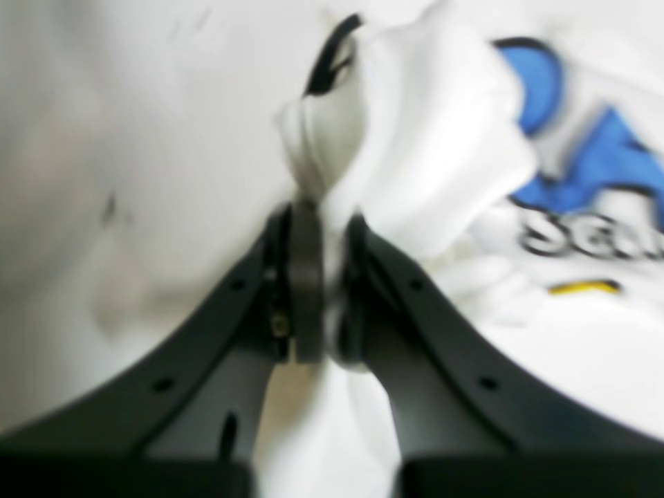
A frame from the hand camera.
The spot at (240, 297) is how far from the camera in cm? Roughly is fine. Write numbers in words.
eight centimetres
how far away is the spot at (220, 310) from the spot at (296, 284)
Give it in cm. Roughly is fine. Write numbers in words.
two centimetres
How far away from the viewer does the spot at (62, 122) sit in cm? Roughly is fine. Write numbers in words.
twenty-one centimetres
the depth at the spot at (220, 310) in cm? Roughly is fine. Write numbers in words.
eight centimetres
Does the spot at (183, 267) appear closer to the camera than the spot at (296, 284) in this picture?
no
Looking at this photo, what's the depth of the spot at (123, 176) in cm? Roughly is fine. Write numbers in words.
twenty-one centimetres
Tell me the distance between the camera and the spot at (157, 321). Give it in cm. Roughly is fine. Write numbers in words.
twenty centimetres
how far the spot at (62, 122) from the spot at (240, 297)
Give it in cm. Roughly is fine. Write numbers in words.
twenty centimetres
